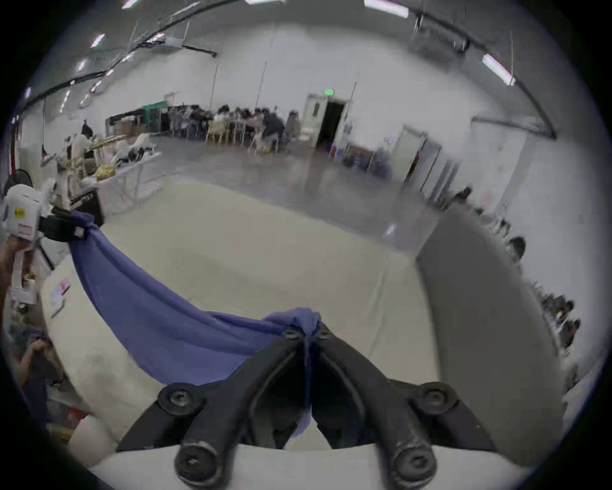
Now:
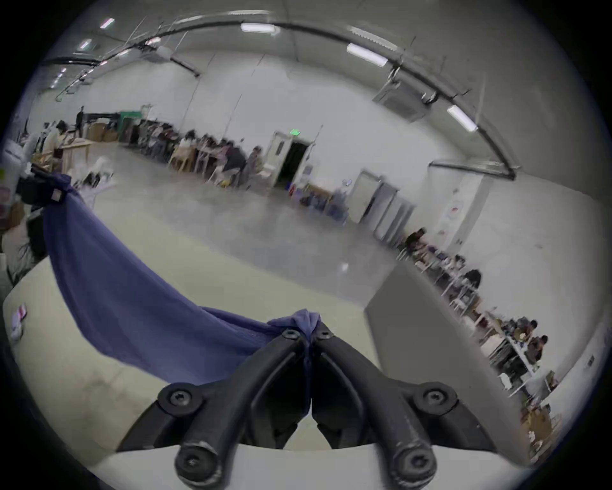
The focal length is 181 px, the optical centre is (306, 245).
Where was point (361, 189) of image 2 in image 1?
[404, 146]
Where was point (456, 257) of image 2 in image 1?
[502, 222]
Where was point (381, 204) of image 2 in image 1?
[426, 161]
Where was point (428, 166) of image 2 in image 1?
[471, 121]
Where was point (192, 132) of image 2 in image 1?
[225, 106]
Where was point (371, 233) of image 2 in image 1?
[417, 192]
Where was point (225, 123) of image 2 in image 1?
[255, 94]
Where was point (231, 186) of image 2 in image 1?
[272, 152]
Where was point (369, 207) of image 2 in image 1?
[414, 165]
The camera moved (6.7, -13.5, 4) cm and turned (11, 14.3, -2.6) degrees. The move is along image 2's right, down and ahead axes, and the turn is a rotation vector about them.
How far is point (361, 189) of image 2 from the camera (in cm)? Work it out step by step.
Same point in image 1: (404, 146)
Lens distortion: too large to triangulate
Estimated depth: about 638.1 cm
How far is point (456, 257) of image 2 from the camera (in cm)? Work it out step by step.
Same point in image 1: (502, 222)
Lens distortion: too large to triangulate
Estimated depth: about 480.4 cm
